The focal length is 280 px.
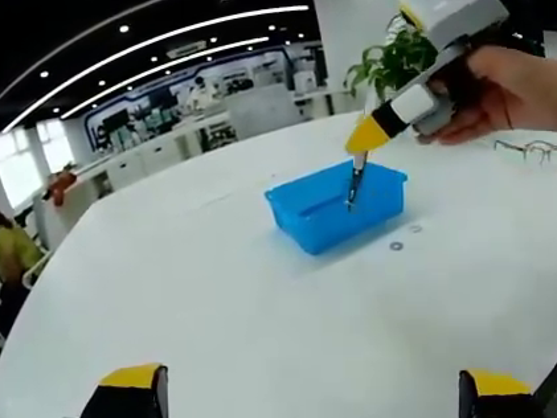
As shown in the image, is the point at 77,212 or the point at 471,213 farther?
the point at 77,212

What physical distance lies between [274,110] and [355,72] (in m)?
1.100

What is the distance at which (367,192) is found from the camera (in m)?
0.436

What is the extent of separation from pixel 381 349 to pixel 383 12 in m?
3.167

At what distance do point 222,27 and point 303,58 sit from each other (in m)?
1.690

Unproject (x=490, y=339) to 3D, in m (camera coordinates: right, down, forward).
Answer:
(0.169, 0.103, 0.158)

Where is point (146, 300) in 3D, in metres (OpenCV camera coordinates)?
(-0.181, 0.117, 0.330)

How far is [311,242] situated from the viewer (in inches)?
12.50

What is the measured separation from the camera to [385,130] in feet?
0.656

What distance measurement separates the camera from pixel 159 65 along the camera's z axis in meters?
4.512

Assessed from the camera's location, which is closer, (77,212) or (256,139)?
(256,139)

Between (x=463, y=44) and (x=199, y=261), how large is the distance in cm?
39.2

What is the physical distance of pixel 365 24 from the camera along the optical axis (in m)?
2.491

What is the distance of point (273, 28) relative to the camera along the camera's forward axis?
14.749 ft

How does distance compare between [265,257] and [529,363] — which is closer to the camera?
[529,363]

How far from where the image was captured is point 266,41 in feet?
15.197

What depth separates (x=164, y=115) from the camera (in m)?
4.832
